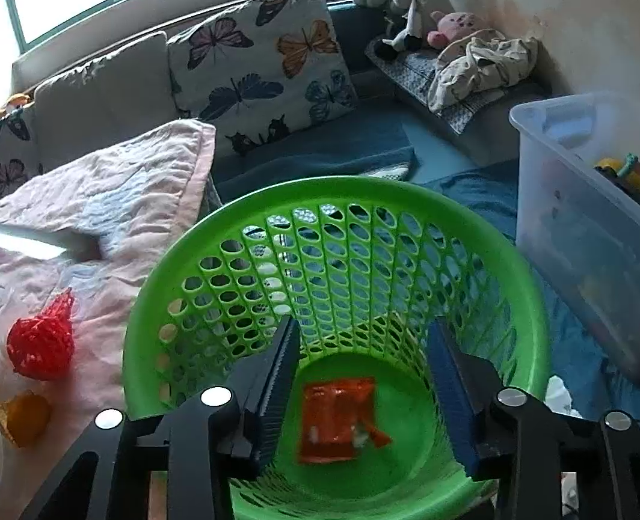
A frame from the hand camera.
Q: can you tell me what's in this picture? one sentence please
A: a gripper is held over a green plastic basket with a shiny orange-red wrapper inside, with butterfly-print cushions, blankets and a clear plastic bin around it.
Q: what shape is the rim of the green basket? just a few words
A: round, like a circle
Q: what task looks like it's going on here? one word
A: tidying
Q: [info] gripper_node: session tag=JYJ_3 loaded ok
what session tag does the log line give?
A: the session tag is JYJ_3.
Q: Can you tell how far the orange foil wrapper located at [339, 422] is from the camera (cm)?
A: 38.7cm
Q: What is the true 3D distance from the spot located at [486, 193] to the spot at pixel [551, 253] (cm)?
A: 26.2cm
